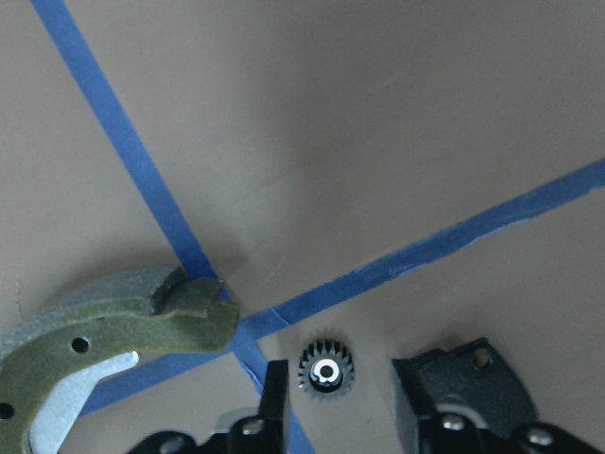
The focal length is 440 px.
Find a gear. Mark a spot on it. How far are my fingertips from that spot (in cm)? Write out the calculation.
Where the fingertips would meet: pixel (339, 386), depth ≈ 16.0 cm
Gear: pixel (326, 371), depth ≈ 17.2 cm
Forward = object depth - fingertip depth = 17.2 - 16.0 = 1.2 cm
Right of the fingertips ≈ -0.4 cm
Down from the fingertips ≈ -0.1 cm
Straight-line distance = sqrt(forward^2 + right^2 + down^2) = sqrt(1.2^2 + (-0.4)^2 + (-0.1)^2) = 1.3 cm
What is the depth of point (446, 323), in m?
0.173
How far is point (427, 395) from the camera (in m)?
0.129
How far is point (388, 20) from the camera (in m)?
0.149
